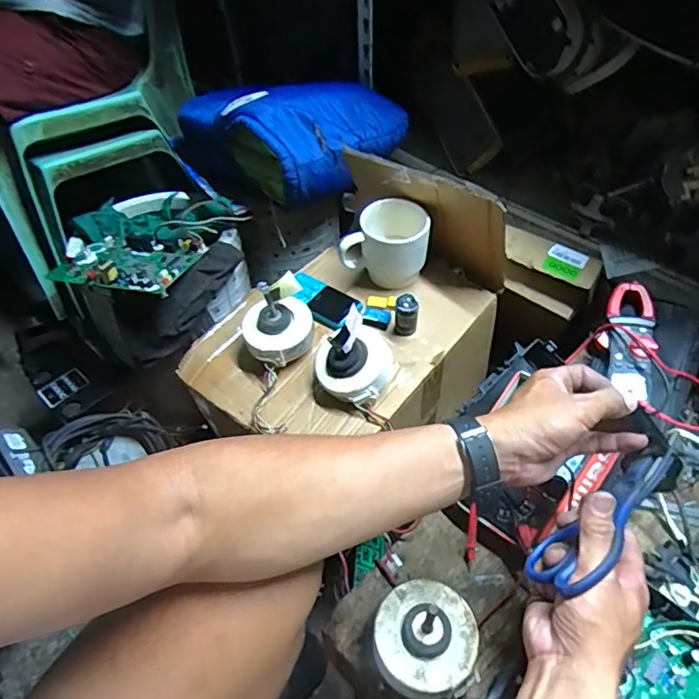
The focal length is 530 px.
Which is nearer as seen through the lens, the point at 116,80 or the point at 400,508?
the point at 400,508

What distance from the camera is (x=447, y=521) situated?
590 mm

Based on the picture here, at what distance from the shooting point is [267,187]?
35.33 inches

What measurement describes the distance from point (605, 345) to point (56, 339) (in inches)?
43.44

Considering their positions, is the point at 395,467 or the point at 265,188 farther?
the point at 265,188

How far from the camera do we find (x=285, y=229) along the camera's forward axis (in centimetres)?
98.7

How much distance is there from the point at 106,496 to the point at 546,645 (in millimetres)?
319

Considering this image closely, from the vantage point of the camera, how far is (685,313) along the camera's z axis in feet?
2.14

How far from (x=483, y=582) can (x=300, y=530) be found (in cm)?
26.6

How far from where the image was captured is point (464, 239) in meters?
0.76

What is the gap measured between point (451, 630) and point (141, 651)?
257 mm

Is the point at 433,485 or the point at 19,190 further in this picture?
the point at 19,190

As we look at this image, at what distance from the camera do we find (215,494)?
37.2 centimetres

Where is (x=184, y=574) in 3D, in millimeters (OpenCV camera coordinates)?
(-115, 156, 371)

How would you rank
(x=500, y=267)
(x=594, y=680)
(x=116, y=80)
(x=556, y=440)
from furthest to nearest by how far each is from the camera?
(x=116, y=80) > (x=500, y=267) > (x=556, y=440) > (x=594, y=680)

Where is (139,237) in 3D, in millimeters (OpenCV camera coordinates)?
(-339, -181, 863)

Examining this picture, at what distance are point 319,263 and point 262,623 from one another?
54.2 centimetres

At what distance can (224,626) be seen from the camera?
39.5cm

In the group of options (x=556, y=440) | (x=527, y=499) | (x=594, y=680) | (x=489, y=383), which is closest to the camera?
(x=594, y=680)

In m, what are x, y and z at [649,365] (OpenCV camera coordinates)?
(0.347, 0.019, 0.616)

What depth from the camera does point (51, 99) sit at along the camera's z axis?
0.91 m

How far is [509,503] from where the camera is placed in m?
0.56

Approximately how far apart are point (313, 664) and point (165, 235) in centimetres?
69.8
